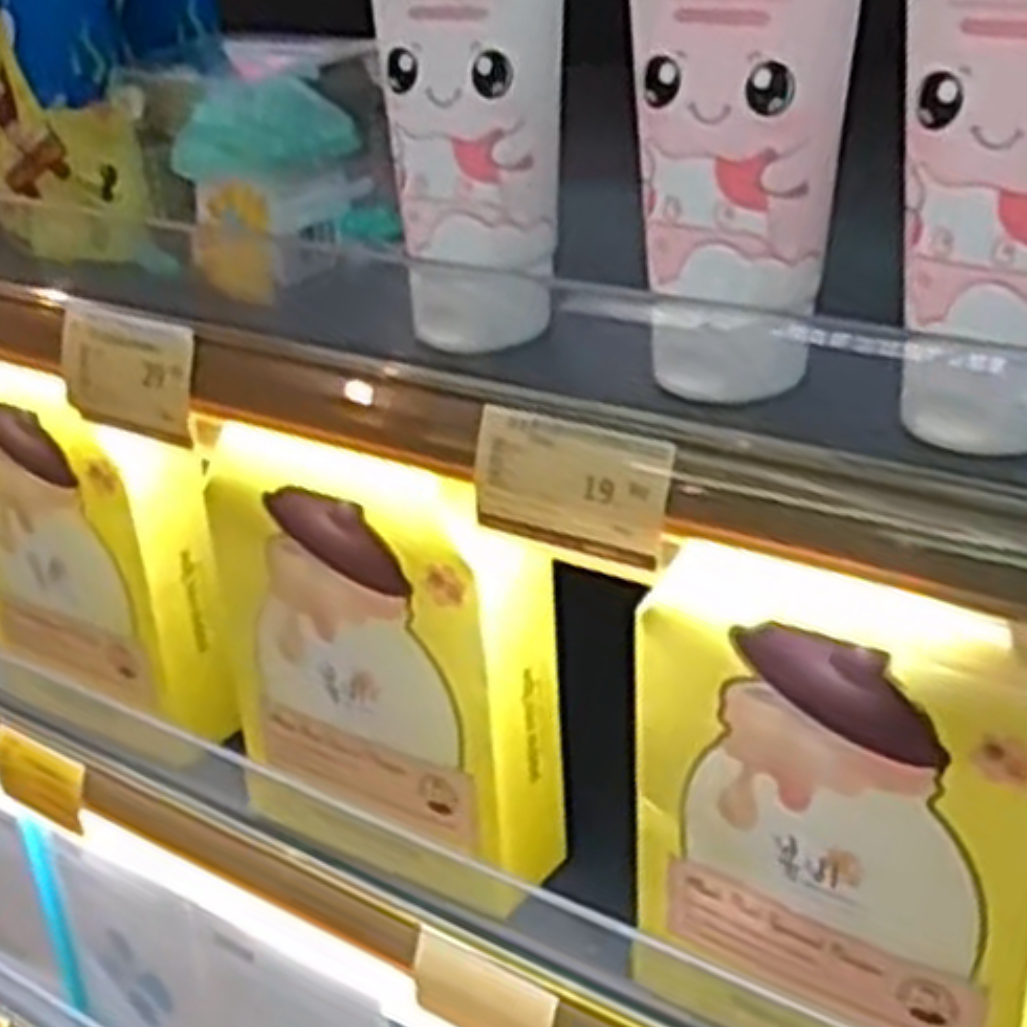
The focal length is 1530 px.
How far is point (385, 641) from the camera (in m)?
0.55
